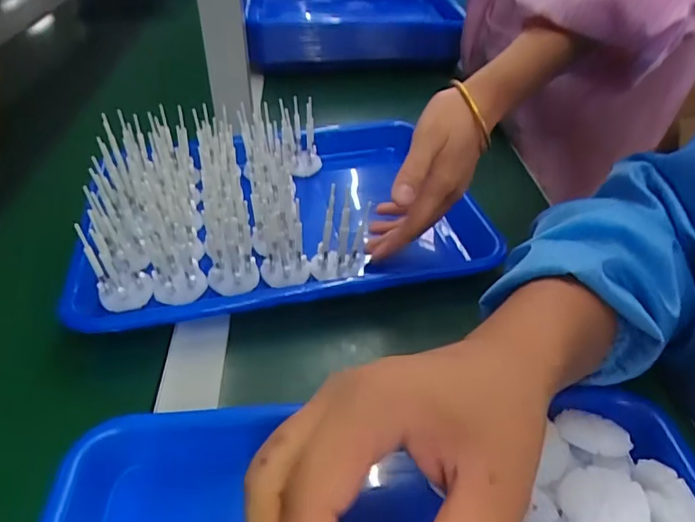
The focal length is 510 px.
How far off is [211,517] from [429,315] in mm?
205

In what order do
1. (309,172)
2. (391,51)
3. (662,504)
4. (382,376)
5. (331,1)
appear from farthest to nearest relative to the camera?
(331,1) → (391,51) → (309,172) → (662,504) → (382,376)

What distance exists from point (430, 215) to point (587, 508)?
0.678 feet

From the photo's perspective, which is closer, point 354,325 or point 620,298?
point 620,298

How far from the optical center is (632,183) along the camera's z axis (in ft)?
1.13

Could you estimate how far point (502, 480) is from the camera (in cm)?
18.1

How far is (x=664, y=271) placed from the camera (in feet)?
0.97

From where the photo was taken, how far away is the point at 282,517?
173 millimetres

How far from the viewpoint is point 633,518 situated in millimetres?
235

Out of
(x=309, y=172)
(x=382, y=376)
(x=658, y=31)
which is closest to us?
(x=382, y=376)

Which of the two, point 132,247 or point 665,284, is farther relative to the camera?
point 132,247

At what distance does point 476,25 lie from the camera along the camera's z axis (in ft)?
2.19

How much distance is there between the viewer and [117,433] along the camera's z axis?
0.28 metres

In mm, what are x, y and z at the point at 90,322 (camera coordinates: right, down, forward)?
(-168, 40, 336)

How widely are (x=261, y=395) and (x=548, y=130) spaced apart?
0.42 m

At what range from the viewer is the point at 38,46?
1391mm

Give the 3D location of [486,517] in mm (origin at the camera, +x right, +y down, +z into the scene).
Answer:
(47, 86, 173)

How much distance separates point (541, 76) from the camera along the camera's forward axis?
376 millimetres

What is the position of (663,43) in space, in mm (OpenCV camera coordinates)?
(214, -147, 347)

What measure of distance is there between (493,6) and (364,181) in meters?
0.27

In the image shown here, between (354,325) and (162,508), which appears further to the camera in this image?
(354,325)

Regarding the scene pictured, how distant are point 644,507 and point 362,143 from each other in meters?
0.42

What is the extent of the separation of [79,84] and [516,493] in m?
1.60
